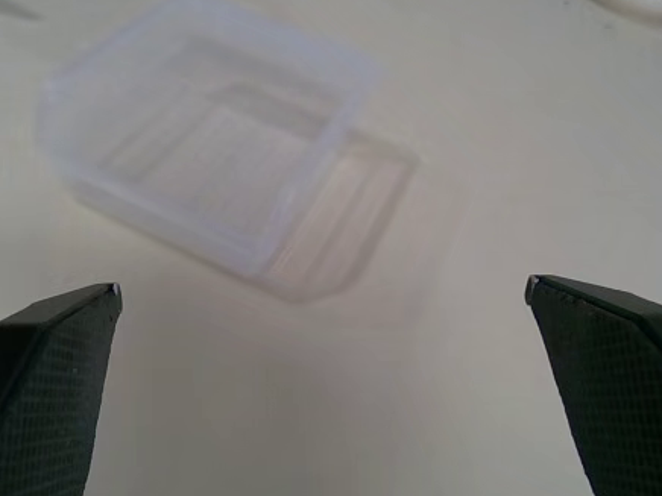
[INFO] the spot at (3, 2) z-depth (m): 0.304
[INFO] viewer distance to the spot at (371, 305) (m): 0.221
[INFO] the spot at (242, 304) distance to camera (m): 0.208
